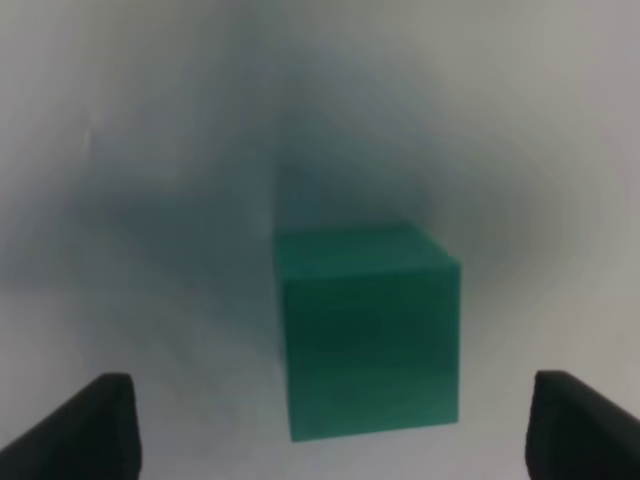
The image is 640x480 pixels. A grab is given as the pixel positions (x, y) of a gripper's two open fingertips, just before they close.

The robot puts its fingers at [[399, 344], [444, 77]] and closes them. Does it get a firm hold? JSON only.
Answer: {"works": false, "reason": "finger_hits_object"}

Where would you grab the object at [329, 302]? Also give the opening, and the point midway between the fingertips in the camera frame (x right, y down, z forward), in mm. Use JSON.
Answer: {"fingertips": [[227, 282], [462, 322]], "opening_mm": 67, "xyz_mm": [7, 16, 163]}

